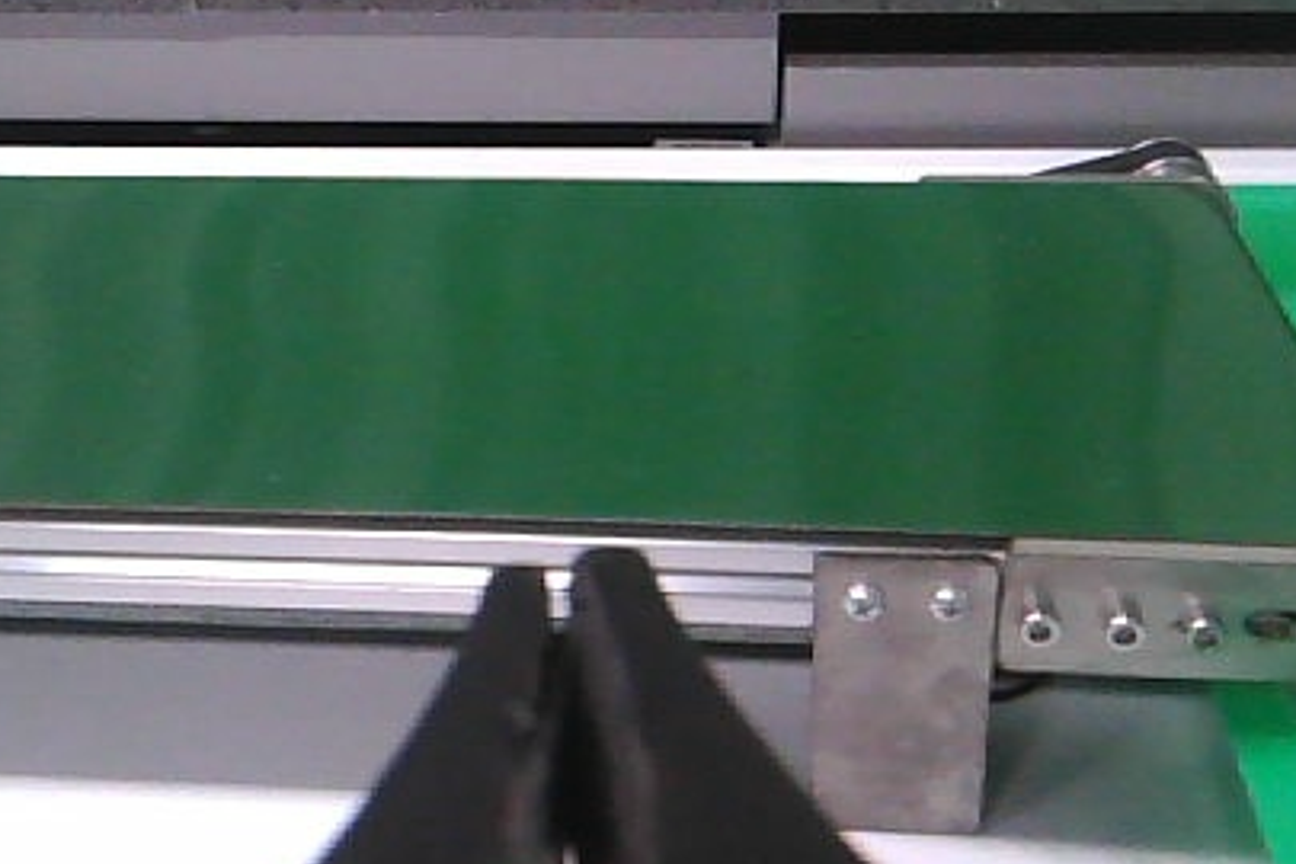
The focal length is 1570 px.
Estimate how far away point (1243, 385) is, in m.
0.33
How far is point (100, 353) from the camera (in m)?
0.36
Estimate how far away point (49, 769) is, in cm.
34.9
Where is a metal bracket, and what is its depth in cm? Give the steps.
Location: (900, 622)
Edges: (814, 692), (987, 692)
Apparent span = 987 − 814 = 173 px
Physical span ≈ 3.3 cm
Distance from the camera = focal length × physical span / apparent span = 1570 × 3.3 / 173 = 29.9 cm
